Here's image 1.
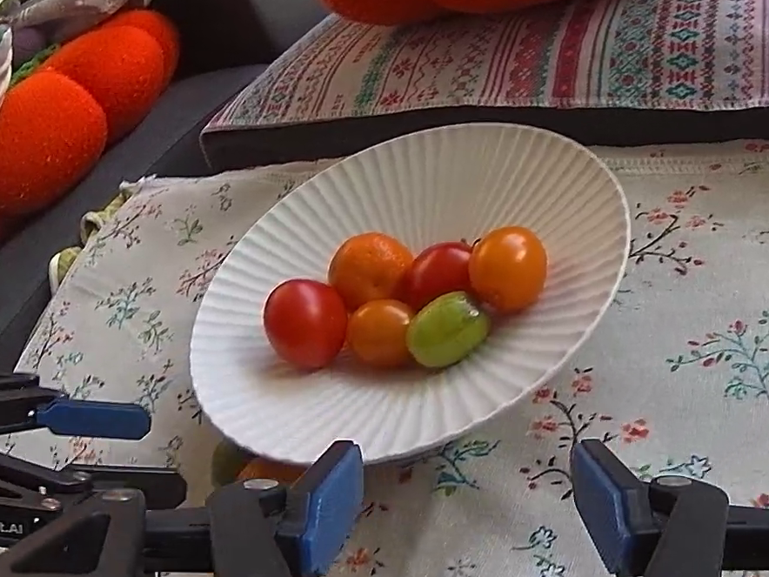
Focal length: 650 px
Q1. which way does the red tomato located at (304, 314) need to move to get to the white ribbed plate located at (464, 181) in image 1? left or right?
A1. Right

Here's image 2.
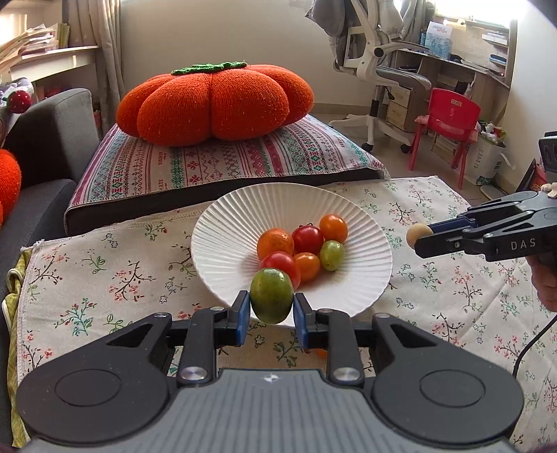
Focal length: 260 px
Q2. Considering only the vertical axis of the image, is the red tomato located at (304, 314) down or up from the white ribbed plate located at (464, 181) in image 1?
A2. Down

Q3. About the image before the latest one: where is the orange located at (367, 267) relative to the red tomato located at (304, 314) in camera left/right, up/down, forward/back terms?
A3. 2.5 cm to the right, 2.1 cm up, 2.0 cm forward

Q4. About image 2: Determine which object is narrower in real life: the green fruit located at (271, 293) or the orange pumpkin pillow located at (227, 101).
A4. The green fruit

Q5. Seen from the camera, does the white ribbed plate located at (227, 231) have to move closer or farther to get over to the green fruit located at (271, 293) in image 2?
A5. Closer

